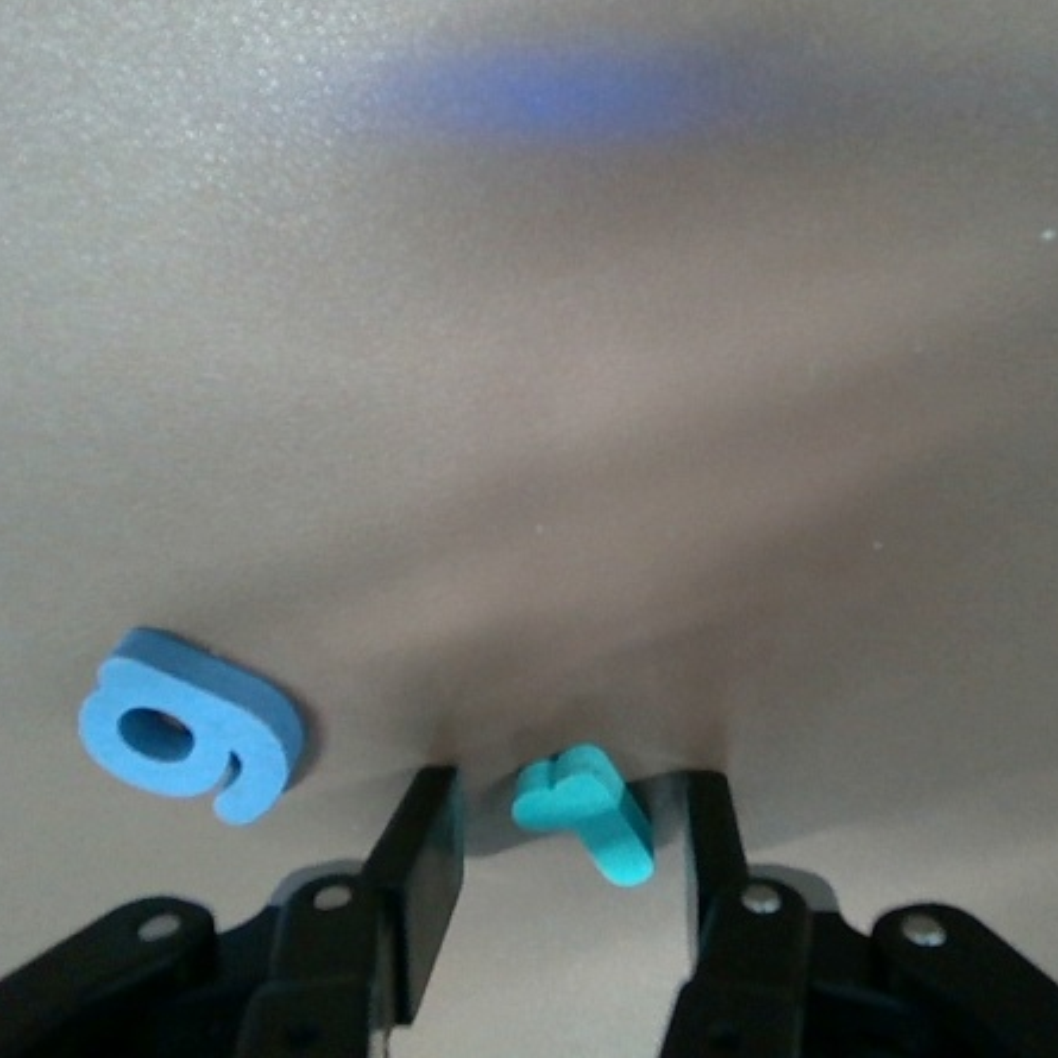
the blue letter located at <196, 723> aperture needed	32 mm
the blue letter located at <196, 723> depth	140 mm
